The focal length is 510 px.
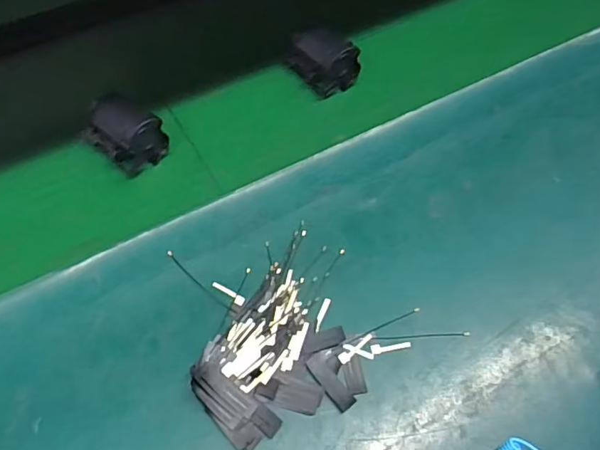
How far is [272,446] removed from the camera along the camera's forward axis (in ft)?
1.111

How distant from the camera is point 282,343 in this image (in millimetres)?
370

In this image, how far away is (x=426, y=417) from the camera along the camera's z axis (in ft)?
1.148

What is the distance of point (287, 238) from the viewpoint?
42.0cm

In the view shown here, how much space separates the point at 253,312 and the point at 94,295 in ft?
0.399

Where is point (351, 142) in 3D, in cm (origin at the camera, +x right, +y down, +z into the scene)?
(4.6, -7.4, 46.5)

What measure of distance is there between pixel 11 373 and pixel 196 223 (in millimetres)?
171

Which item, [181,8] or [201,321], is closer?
[201,321]

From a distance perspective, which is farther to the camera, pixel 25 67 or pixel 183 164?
pixel 25 67

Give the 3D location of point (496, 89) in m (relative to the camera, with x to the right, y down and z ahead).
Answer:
(0.190, -0.131, 0.506)

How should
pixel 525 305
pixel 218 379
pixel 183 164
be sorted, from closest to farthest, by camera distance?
pixel 218 379 → pixel 525 305 → pixel 183 164

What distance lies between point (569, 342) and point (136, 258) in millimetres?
330

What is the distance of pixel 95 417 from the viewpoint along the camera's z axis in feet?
1.122

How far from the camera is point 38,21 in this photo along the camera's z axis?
21.72 inches

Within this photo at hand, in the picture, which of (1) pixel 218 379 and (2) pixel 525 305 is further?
(2) pixel 525 305

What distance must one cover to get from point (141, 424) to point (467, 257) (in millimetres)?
274

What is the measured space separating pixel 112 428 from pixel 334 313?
173 mm

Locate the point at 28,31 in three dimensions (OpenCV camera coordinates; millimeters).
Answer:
(-297, -212, 551)

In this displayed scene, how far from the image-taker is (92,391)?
35.0 centimetres

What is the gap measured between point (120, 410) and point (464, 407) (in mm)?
234

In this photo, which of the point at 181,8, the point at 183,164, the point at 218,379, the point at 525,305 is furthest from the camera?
the point at 181,8

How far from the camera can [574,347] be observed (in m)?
0.381

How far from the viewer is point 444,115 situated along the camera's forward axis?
19.11 inches
